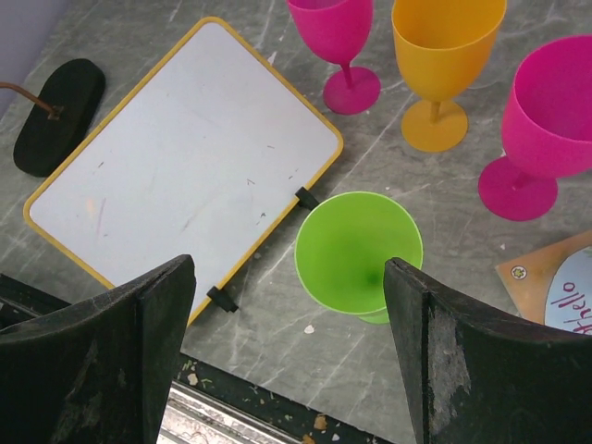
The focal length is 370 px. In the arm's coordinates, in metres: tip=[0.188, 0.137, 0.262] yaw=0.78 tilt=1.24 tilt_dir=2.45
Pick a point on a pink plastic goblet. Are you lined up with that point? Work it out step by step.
Pink plastic goblet: pixel (334, 27)
Spot straight below the gripper: (346, 297)
Error right in the image ≈ 0.000 m
Error up in the image ≈ 0.245 m
Image right, in the arm's axes = (cos(yaw), sin(yaw)) = (cos(0.78), sin(0.78)) = (0.711, 0.703)
Image up, in the arm's axes = (-sin(yaw), cos(yaw)) = (-0.703, 0.711)
Move = error right × image right + error up × image up = 0.000 × (0.711, 0.703) + 0.245 × (-0.703, 0.711) = (-0.172, 0.174) m
Goal = tip + move = (0.188, 0.137) + (-0.172, 0.174) = (0.016, 0.311) m
Distance to move = √((-0.172)² + 0.174²) = 0.245 m
Lined up (within 0.02 m)? 0.245 ≥ 0.02, so no
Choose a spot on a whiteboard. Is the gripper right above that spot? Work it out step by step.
Whiteboard: pixel (194, 168)
Spot straight below the gripper: (346, 297)
Error right in the image ≈ -0.169 m
Error up in the image ≈ 0.150 m
Image right, in the arm's axes = (cos(yaw), sin(yaw)) = (cos(0.78), sin(0.78)) = (0.711, 0.703)
Image up, in the arm's axes = (-sin(yaw), cos(yaw)) = (-0.703, 0.711)
Move = error right × image right + error up × image up = -0.169 × (0.711, 0.703) + 0.150 × (-0.703, 0.711) = (-0.226, -0.012) m
Goal = tip + move = (0.188, 0.137) + (-0.226, -0.012) = (-0.038, 0.125) m
Distance to move = √((-0.226)² + (-0.012)²) = 0.226 m
Lined up (within 0.02 m)? 0.226 ≥ 0.02, so no
